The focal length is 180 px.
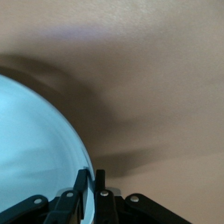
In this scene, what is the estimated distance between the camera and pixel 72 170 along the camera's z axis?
0.561ft

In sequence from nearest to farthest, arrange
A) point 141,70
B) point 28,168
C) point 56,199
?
1. point 56,199
2. point 141,70
3. point 28,168

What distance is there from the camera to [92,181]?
15.0 centimetres

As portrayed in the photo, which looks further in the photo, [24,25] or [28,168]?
[28,168]

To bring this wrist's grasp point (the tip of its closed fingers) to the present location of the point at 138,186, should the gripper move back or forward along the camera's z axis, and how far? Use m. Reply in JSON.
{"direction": "forward", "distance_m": 0.022}

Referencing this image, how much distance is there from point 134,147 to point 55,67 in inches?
3.84

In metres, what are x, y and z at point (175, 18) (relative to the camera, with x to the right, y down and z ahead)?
(0.044, -0.064, 0.126)

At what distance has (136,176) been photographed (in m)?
0.181

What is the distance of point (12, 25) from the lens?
4.80 inches

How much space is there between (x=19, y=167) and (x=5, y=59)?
0.325ft

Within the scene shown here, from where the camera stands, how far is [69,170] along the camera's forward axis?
0.171 metres

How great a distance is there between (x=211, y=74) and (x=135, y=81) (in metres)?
0.058

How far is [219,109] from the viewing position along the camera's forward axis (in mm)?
155

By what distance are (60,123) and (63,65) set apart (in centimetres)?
4.8

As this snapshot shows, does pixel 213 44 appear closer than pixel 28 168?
Yes

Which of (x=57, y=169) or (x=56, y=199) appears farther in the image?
(x=57, y=169)

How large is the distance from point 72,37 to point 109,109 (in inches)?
2.47

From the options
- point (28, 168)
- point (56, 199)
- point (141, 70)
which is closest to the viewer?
point (56, 199)

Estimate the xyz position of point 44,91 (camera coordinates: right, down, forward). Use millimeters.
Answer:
(-56, -17, 145)

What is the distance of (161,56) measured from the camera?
136 mm

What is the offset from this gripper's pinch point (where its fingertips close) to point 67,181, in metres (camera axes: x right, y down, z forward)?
(-0.026, 0.009, 0.013)

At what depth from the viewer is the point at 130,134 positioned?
162 mm

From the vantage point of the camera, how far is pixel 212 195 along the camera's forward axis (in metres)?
0.192

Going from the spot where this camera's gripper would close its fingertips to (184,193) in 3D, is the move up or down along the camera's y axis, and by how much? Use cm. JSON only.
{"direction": "down", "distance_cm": 2.5}

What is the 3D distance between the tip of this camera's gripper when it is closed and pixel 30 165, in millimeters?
61

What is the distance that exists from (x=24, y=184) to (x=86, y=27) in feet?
0.512

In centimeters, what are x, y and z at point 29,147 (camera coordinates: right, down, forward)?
(-7.6, 3.3, 16.2)
